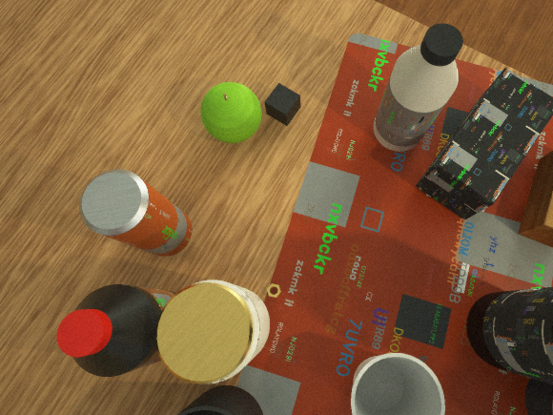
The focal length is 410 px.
Prompt: Guess how far the can at <133, 213> is from the lens. I need it in m. Tell me briefly.
Response: I'd say 0.319m.

Prompt: Guess how far point <217, 331> is from the lens. I need it in m. Tell me briefly.
Response: I'd say 0.301m.

Prompt: Guess how far the jar at <211, 331> is from the lens. I need it in m. Tell me briefly.
Response: I'd say 0.302m.

